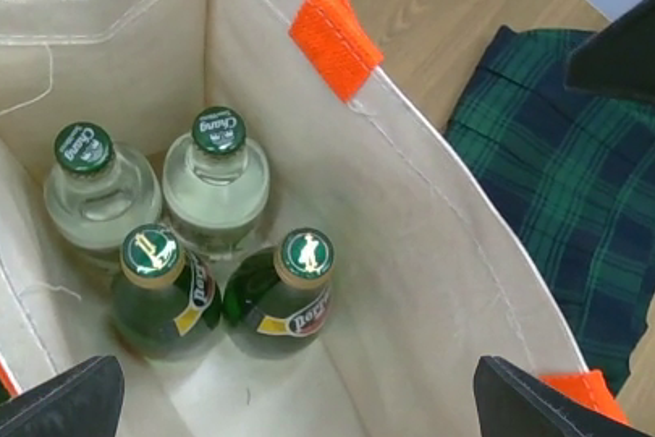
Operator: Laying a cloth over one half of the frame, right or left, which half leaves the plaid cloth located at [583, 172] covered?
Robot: Right
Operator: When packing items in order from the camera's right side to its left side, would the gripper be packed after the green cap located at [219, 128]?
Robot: No
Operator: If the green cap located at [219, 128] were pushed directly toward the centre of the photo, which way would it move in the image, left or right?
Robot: Right
